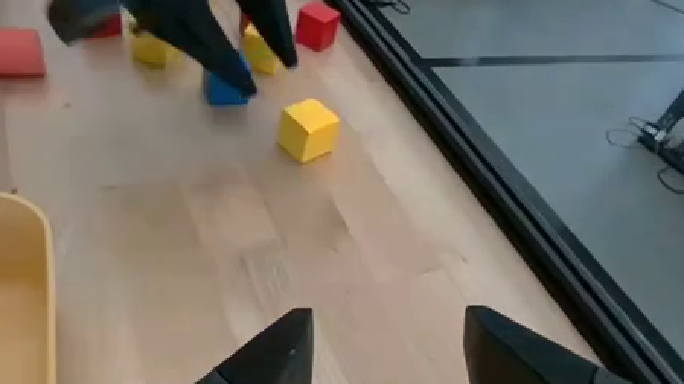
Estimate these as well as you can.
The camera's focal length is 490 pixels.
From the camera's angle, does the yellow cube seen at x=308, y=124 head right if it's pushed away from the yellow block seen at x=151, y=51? Yes.
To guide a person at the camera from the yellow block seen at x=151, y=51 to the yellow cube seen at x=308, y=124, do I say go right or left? Right.
